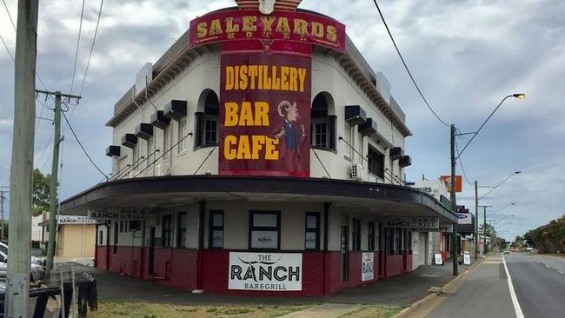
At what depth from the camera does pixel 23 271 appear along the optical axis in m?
8.09

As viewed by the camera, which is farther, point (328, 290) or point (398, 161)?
point (398, 161)

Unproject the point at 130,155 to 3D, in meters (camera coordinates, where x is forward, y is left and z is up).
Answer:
(31.45, 7.47, 0.19)

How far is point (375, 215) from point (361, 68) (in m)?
7.12

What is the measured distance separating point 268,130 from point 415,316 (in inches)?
273

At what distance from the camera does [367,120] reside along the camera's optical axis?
24578mm

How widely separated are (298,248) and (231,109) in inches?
190

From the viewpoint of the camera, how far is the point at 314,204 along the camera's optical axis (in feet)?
67.1

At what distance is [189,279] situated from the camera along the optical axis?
2036 cm

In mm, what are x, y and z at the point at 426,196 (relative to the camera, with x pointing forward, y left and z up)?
(21906, -4932, -1296)

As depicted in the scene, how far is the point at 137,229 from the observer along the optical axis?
2755cm

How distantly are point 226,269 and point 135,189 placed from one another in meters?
3.72

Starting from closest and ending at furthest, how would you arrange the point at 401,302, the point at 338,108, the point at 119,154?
the point at 401,302
the point at 338,108
the point at 119,154

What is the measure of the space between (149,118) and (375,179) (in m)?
10.3

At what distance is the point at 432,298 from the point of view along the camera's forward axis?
2130 cm

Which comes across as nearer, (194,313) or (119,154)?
(194,313)

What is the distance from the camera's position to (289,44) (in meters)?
19.8

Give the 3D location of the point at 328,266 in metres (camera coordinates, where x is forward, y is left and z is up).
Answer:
(20.08, -1.43, -3.37)

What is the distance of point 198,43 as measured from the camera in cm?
2045

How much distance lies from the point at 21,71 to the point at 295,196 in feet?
36.3

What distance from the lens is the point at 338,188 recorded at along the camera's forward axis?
18.1 meters

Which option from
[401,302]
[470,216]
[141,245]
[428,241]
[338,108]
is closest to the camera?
[401,302]

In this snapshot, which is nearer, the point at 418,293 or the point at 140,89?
the point at 418,293
